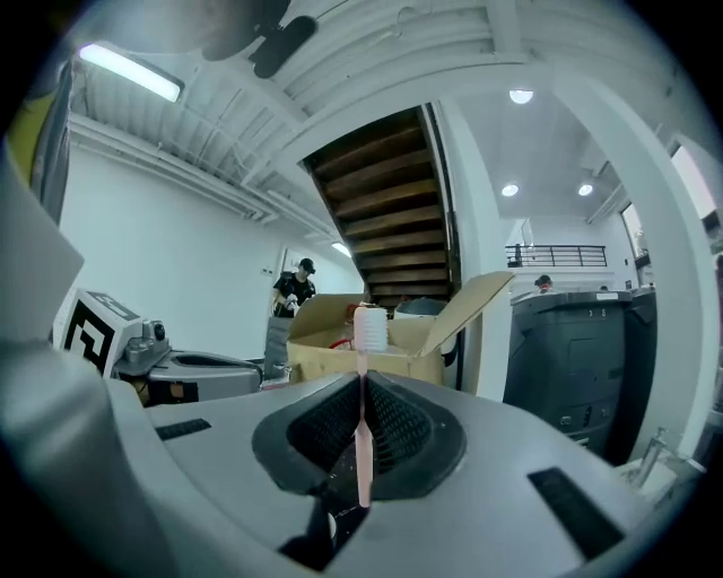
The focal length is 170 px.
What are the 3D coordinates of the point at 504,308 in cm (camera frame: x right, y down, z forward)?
(46.1, 7.0, 46.2)

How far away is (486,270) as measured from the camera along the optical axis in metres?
0.515

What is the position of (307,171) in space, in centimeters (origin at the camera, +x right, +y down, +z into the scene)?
(-58.0, -123.1, 155.6)

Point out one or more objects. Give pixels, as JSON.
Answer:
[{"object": "pink toothbrush", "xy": [362, 453]}]

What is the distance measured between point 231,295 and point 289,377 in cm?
229.9

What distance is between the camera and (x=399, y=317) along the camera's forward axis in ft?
4.450

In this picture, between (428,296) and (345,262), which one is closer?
(428,296)

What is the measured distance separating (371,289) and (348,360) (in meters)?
2.328

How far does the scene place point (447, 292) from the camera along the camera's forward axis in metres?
2.170

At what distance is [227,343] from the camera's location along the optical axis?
6.665ft

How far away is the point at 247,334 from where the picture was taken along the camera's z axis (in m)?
2.295

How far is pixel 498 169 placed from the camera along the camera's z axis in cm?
297.5

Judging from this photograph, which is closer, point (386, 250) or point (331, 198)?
point (331, 198)

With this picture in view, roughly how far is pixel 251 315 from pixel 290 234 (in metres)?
1.558

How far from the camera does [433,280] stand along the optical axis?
219.3 cm

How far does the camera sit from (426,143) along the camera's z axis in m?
1.147

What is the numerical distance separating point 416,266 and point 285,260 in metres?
2.170
